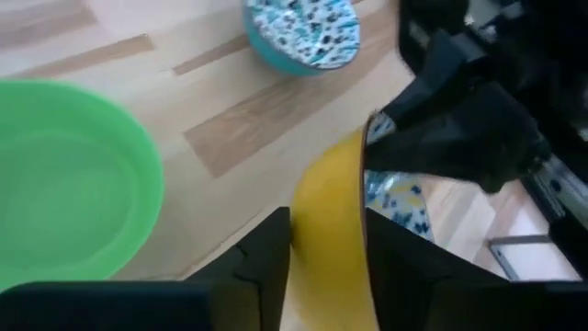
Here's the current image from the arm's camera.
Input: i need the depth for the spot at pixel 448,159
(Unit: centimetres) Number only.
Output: 14.5
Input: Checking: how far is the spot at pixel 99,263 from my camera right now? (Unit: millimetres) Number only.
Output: 182
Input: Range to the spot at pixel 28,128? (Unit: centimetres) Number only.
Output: 18.4
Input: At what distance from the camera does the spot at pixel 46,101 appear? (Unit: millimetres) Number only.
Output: 174
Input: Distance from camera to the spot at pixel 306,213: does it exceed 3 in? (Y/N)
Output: Y
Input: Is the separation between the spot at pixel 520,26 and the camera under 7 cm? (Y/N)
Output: N
